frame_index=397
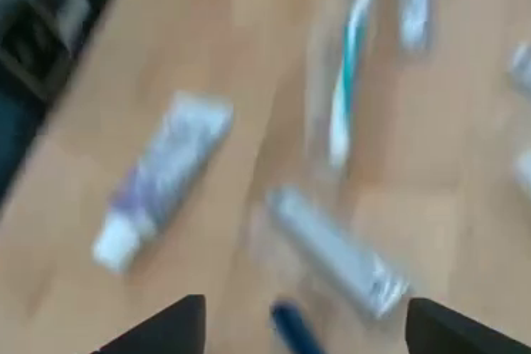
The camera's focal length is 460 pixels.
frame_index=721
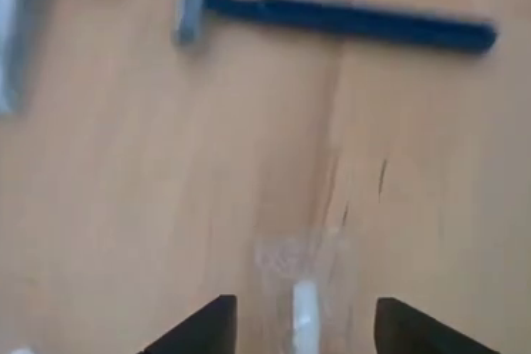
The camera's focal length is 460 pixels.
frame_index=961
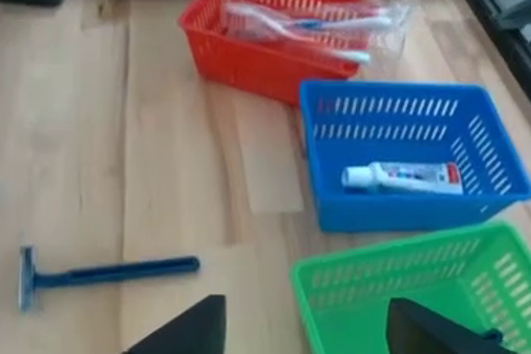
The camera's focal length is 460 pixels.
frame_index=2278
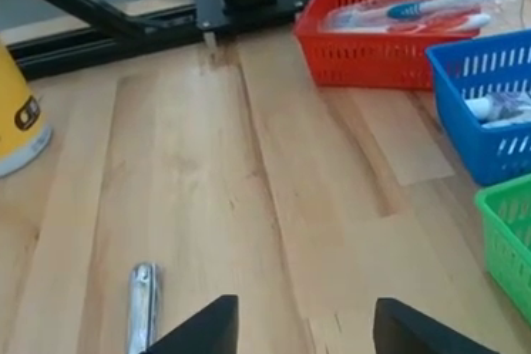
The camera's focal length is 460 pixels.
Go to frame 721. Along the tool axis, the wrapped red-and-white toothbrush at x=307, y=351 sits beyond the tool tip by 2.7 centimetres.
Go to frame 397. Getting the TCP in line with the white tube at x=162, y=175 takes 6.1 centimetres to the left and 0.7 centimetres up.
